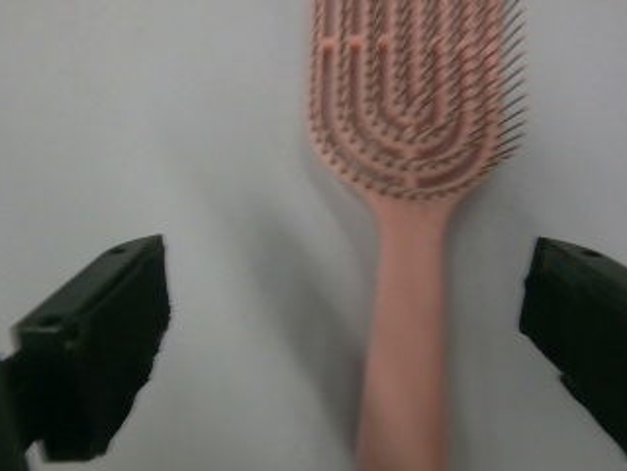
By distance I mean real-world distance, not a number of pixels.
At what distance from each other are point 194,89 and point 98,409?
0.408ft

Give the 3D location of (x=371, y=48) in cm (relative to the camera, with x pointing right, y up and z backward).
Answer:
(2.0, 6.3, -14.5)

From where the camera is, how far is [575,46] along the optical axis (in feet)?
0.527

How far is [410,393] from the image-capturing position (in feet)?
0.434

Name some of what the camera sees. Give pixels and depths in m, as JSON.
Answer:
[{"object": "hairbrush", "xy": [410, 148], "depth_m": 0.141}]

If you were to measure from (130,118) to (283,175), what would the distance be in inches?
2.42

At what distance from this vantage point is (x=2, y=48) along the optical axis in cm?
15.8

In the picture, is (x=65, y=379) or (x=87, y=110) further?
(x=87, y=110)

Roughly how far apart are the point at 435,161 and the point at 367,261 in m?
0.042

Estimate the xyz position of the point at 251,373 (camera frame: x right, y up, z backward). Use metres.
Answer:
(-0.022, -0.050, -0.152)

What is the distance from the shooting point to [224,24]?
0.160m

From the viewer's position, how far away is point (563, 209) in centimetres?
15.7

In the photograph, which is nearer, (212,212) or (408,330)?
(408,330)

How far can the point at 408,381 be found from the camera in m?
0.133

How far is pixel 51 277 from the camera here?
0.153 metres

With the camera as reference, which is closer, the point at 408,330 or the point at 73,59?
the point at 408,330

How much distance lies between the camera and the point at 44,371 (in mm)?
60

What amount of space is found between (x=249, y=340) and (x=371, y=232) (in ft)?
0.192
